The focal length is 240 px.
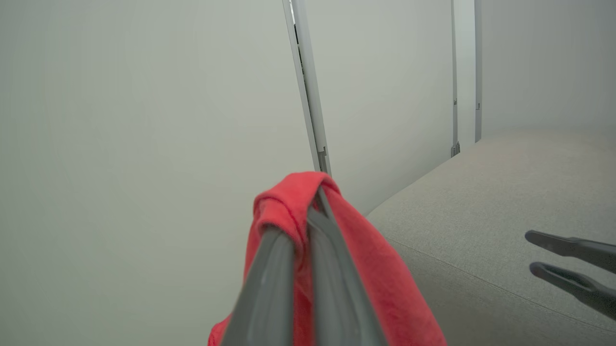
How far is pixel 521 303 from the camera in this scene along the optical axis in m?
0.355

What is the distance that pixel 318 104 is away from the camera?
2.634 ft

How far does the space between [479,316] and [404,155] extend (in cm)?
86.7

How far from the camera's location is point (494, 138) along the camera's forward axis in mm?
1028

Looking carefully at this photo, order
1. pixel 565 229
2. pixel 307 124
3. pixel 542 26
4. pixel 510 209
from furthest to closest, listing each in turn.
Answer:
pixel 542 26
pixel 307 124
pixel 510 209
pixel 565 229

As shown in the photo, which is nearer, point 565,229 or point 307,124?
point 565,229

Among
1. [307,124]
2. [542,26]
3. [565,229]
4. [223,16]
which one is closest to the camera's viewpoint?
[565,229]

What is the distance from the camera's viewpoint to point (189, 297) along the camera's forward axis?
2.028ft

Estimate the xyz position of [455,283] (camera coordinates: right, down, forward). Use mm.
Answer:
(276, 223, 432)

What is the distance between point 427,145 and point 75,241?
1.453 meters

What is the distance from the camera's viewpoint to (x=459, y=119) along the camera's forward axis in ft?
4.739

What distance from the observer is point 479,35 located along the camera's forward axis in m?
1.169

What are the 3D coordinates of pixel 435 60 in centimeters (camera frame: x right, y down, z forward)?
(68.4, -56.3, 124.0)

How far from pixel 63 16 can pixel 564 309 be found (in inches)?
38.33

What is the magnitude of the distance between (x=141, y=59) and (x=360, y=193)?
855mm

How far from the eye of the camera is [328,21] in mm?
776

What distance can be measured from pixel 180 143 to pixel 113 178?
152 mm

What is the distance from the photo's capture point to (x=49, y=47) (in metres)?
0.399

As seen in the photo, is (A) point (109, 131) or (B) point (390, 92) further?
(B) point (390, 92)

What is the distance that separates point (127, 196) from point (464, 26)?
5.448 ft

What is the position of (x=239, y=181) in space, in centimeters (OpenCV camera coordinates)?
(-19.4, 4.5, 66.4)

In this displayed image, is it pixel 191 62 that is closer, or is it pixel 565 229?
pixel 565 229

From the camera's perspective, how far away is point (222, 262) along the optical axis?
66.3 cm
